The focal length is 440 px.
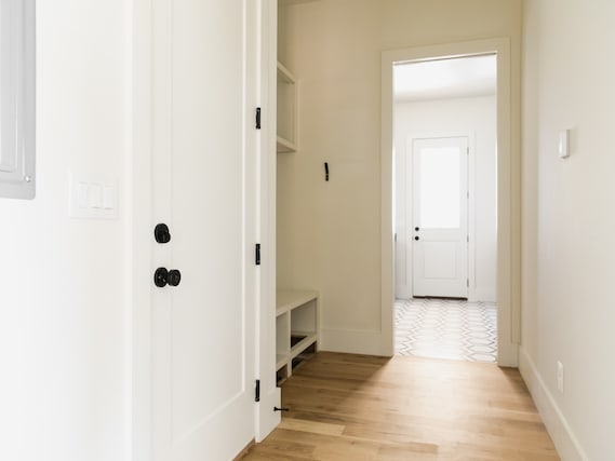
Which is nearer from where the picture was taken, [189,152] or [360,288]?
[189,152]

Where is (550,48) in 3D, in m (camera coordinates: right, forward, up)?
(1.27, 2.31, 0.96)

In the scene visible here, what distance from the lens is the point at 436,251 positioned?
6.52m

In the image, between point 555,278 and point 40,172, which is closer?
point 40,172

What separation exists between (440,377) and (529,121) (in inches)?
71.3

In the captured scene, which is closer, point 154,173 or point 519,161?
point 154,173

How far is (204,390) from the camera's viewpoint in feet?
5.66

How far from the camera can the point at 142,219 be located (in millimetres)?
1357

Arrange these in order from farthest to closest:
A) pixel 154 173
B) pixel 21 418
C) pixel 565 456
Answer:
pixel 565 456 → pixel 154 173 → pixel 21 418

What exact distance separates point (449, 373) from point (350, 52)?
2.59 m

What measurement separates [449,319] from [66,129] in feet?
15.4

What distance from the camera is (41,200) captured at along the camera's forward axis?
1.03m

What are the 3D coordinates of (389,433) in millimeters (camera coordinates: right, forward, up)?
(406, 2185, -1003)

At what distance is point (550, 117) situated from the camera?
2295mm

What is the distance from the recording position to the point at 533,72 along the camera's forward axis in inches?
109

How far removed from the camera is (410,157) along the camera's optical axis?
658 cm

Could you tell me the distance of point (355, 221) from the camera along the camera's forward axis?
362 cm

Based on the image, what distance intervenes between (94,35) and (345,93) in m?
2.66

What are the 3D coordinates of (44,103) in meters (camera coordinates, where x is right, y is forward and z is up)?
(-0.62, 1.05, 0.30)

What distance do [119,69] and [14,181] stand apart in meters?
0.49

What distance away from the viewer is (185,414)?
160cm

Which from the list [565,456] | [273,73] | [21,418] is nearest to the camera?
[21,418]

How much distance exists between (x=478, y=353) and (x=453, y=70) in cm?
325
